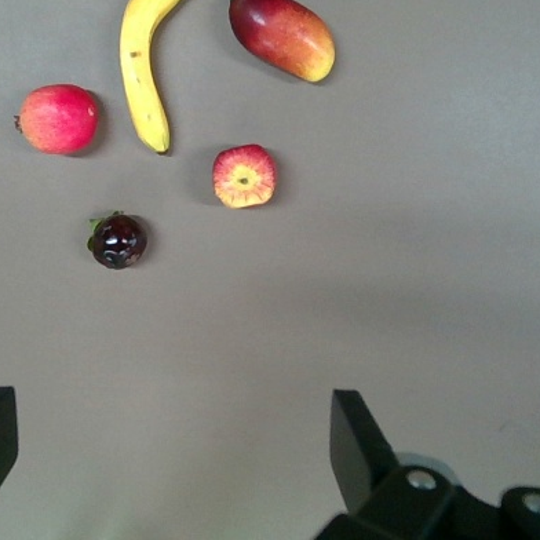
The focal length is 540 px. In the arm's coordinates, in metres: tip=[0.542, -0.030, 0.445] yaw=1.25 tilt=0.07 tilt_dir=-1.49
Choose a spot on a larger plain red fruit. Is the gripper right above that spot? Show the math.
Larger plain red fruit: pixel (59, 119)
Where the gripper would land: (225, 223)
Error right in the image ~ -0.161 m
Error up in the image ~ 0.117 m
Image right, in the arm's axes = (cos(yaw), sin(yaw)) = (cos(1.25), sin(1.25)) = (0.315, 0.949)
Image up, in the arm's axes = (-sin(yaw), cos(yaw)) = (-0.949, 0.315)
Move = error right * image right + error up * image up = -0.161 * (0.315, 0.949) + 0.117 * (-0.949, 0.315) = (-0.162, -0.116) m
Target = tip + move = (0.542, -0.030) + (-0.162, -0.116) = (0.380, -0.146) m
Distance to move = sqrt((-0.162)**2 + (-0.116)**2) = 0.199 m
Lined up (within 0.02 m)? 0.199 >= 0.02, so no
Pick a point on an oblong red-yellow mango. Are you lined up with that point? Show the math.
Oblong red-yellow mango: pixel (283, 32)
Where the gripper would land: (225, 223)
Error right in the image ~ 0.062 m
Error up in the image ~ 0.196 m
Image right, in the arm's axes = (cos(yaw), sin(yaw)) = (cos(1.25), sin(1.25)) = (0.315, 0.949)
Image up, in the arm's axes = (-sin(yaw), cos(yaw)) = (-0.949, 0.315)
Move = error right * image right + error up * image up = 0.062 * (0.315, 0.949) + 0.196 * (-0.949, 0.315) = (-0.166, 0.121) m
Target = tip + move = (0.542, -0.030) + (-0.166, 0.121) = (0.376, 0.091) m
Distance to move = sqrt((-0.166)**2 + 0.121**2) = 0.205 m
Lined up (within 0.02 m)? 0.205 >= 0.02, so no
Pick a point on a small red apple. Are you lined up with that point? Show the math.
Small red apple: pixel (243, 175)
Where the gripper would land: (225, 223)
Error right in the image ~ 0.021 m
Error up in the image ~ 0.057 m
Image right, in the arm's axes = (cos(yaw), sin(yaw)) = (cos(1.25), sin(1.25)) = (0.315, 0.949)
Image up, in the arm's axes = (-sin(yaw), cos(yaw)) = (-0.949, 0.315)
Move = error right * image right + error up * image up = 0.021 * (0.315, 0.949) + 0.057 * (-0.949, 0.315) = (-0.047, 0.038) m
Target = tip + move = (0.542, -0.030) + (-0.047, 0.038) = (0.495, 0.008) m
Distance to move = sqrt((-0.047)**2 + 0.038**2) = 0.060 m
Lined up (within 0.02 m)? 0.060 >= 0.02, so no
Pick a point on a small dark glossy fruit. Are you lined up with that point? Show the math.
Small dark glossy fruit: pixel (120, 241)
Where the gripper would land: (225, 223)
Error right in the image ~ -0.110 m
Error up in the image ~ -0.012 m
Image right, in the arm's axes = (cos(yaw), sin(yaw)) = (cos(1.25), sin(1.25)) = (0.315, 0.949)
Image up, in the arm's axes = (-sin(yaw), cos(yaw)) = (-0.949, 0.315)
Move = error right * image right + error up * image up = -0.110 * (0.315, 0.949) + (-0.012) * (-0.949, 0.315) = (-0.023, -0.108) m
Target = tip + move = (0.542, -0.030) + (-0.023, -0.108) = (0.519, -0.138) m
Distance to move = sqrt((-0.023)**2 + (-0.108)**2) = 0.110 m
Lined up (within 0.02 m)? 0.110 >= 0.02, so no
